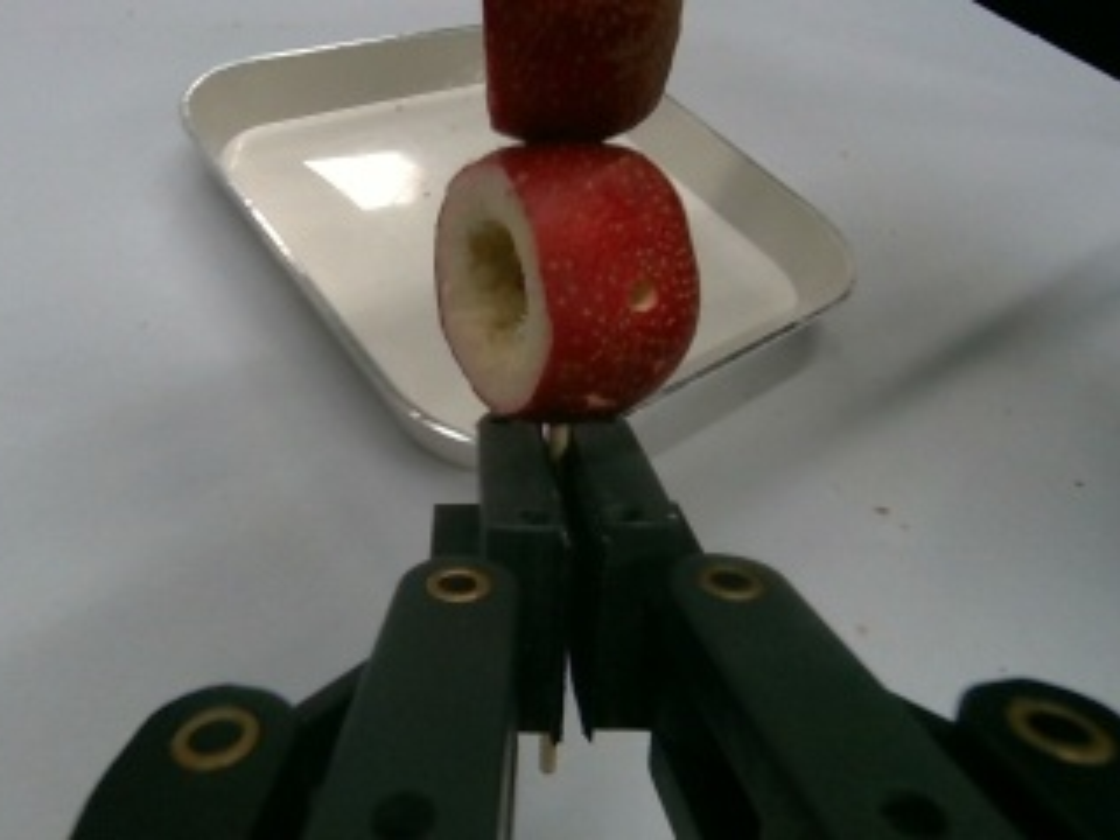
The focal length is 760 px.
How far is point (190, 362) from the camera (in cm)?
16.9
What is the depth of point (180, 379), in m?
0.166
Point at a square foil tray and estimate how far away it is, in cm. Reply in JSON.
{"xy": [337, 131], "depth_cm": 23.0}
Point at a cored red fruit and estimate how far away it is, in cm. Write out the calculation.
Pixel: (565, 264)
Edge pixels: (567, 145), (567, 421)
Apparent span = 421 - 145 = 276 px
Actual span ≈ 2.9 cm
Depth = focal length * actual span / apparent span = 760 * 2.9 / 276 = 8.0 cm
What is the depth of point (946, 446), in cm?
20.0
